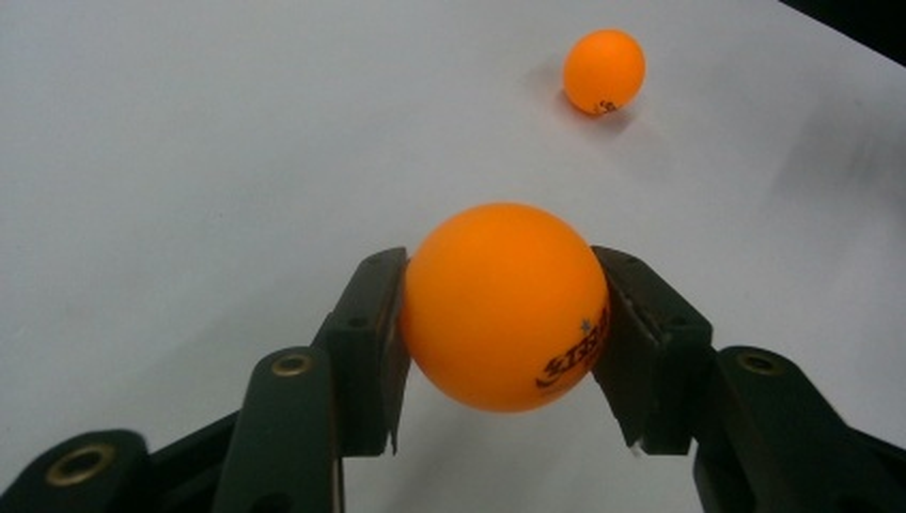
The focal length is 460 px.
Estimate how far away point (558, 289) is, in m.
0.067
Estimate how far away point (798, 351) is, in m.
0.189
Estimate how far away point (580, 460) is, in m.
0.149
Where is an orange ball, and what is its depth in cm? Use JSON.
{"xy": [505, 287], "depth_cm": 6.6}
